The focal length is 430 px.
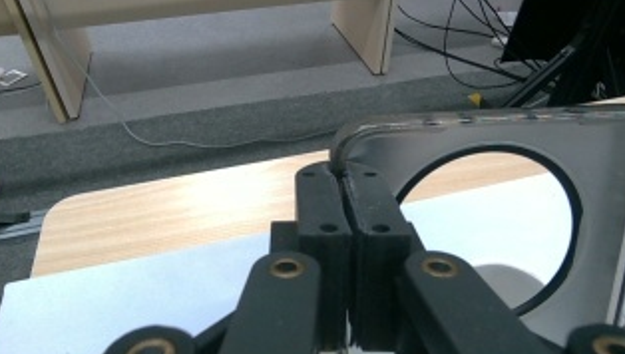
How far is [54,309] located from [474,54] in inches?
77.60

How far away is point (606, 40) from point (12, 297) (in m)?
1.506

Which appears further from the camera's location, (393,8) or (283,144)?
(393,8)

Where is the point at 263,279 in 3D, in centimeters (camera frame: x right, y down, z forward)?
(-0.8, 1.6, 6.9)

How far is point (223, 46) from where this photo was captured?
1986mm

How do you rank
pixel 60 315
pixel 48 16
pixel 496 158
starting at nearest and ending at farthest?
pixel 60 315, pixel 496 158, pixel 48 16

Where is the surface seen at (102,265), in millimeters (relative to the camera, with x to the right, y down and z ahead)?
(-137, 58, 278)

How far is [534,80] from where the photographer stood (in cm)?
137.6

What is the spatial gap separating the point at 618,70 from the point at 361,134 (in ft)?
4.899

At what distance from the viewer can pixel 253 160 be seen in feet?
4.566

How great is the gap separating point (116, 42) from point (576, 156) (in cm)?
222.7

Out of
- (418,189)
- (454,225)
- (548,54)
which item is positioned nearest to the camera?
(454,225)

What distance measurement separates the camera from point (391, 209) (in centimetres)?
8.6

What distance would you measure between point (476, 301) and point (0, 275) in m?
1.343

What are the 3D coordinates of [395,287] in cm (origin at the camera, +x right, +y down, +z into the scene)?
(1.5, 2.0, 7.8)

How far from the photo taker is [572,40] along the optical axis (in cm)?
132.7

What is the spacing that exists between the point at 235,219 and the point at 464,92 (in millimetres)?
1564

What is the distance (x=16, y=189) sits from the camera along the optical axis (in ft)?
4.199

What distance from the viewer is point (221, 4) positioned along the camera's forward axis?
1.441 m

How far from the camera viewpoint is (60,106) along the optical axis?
58.72 inches

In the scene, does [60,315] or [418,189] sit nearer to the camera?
[60,315]

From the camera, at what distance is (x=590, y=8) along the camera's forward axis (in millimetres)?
1257

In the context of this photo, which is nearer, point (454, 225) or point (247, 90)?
point (454, 225)
